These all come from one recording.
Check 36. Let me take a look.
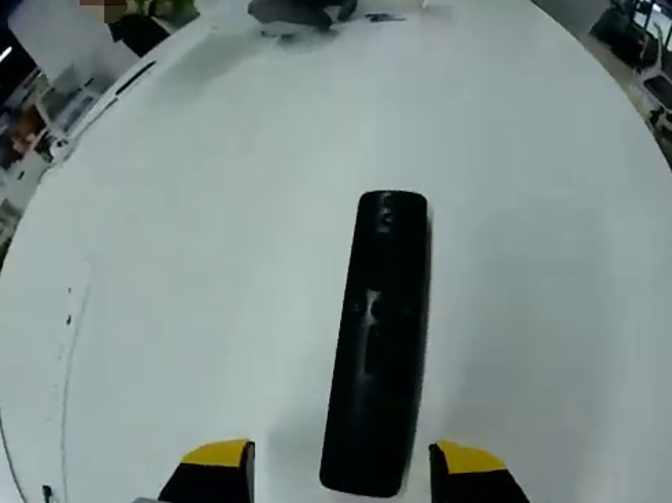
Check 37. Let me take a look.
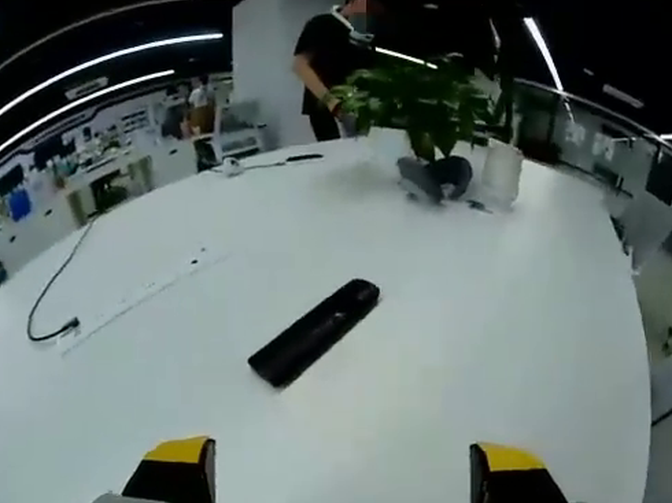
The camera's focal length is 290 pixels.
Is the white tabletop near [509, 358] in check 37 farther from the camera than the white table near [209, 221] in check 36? Yes.
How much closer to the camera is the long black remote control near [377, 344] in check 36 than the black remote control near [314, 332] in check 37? 12.7cm.
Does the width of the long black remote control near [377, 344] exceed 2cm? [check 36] Yes.
